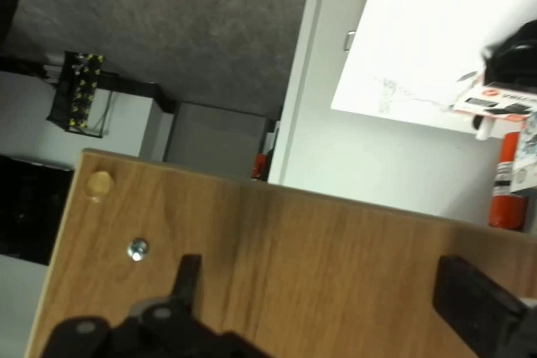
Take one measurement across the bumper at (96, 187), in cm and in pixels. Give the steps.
True size ≈ 1.3 cm
Opposite edges: (89, 197), (108, 172)
Apparent size = √((108 - 89)² + (197 - 172)²) = 31 px
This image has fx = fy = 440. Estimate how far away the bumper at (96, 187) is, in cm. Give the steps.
Depth = focal length · true size / apparent size = 440 · 1.3 / 31 = 18.5 cm
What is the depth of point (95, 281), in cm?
18.3
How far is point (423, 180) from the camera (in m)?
1.49
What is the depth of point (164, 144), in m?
4.40
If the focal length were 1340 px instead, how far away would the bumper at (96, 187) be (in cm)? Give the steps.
Depth = focal length · true size / apparent size = 1340 · 1.3 / 31 = 56.2 cm
